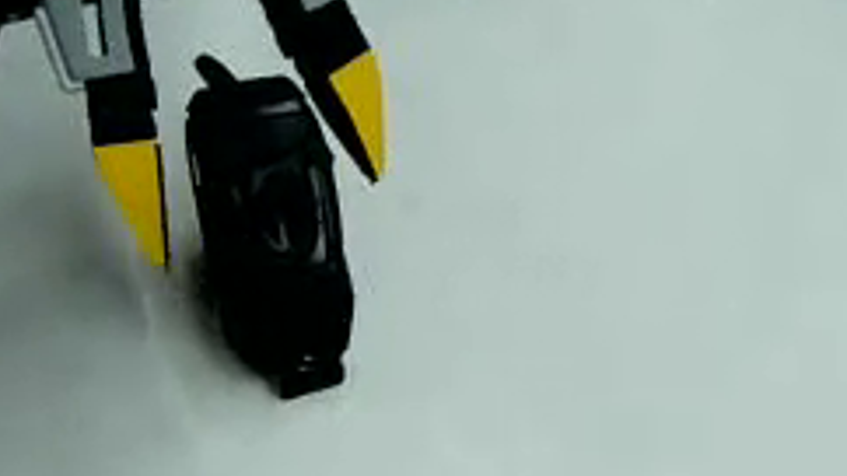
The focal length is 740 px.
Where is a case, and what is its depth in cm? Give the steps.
Location: (264, 232)
Edges: (255, 77), (285, 397)
Span in the image = √((285 − 255)² + (397 − 77)²) = 321 px
True span ≈ 11.0 cm
Distance from the camera = focal length × true span / span in the image = 740 × 11.0 / 321 = 25.4 cm
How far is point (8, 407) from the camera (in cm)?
24.3
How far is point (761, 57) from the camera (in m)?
0.50
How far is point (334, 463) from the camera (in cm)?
23.3
